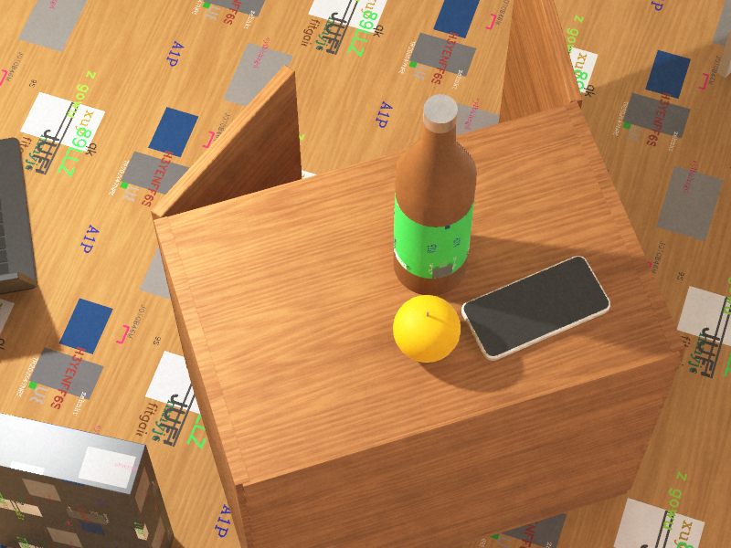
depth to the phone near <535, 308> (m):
1.8
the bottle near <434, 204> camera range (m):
1.7
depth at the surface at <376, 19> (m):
2.5
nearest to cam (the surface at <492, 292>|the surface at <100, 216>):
surface at <492, 292>
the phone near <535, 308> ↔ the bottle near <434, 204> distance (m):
0.2
